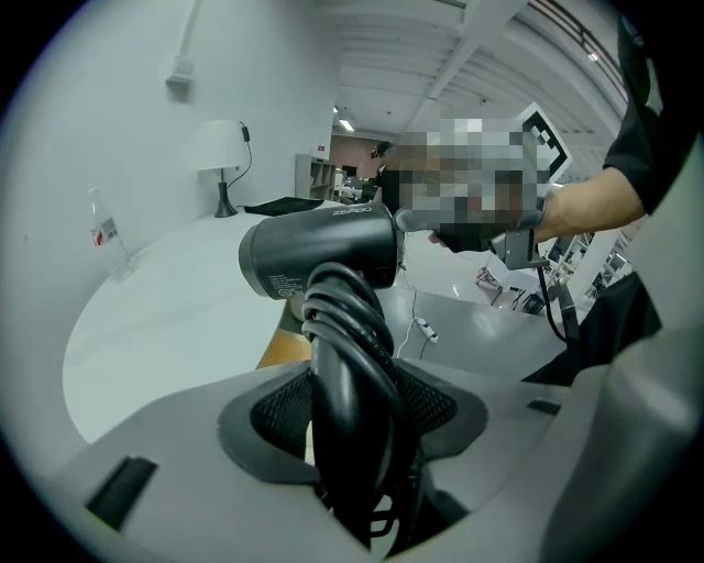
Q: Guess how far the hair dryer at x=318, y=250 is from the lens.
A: around 0.117 m
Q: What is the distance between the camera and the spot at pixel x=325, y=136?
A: around 1.492 m
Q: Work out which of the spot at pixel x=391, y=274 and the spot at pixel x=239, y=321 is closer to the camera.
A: the spot at pixel x=391, y=274
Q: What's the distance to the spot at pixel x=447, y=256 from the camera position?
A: around 2.924 m
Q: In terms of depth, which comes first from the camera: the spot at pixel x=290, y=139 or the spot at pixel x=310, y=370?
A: the spot at pixel x=310, y=370
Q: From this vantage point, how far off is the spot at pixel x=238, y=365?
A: around 0.166 m
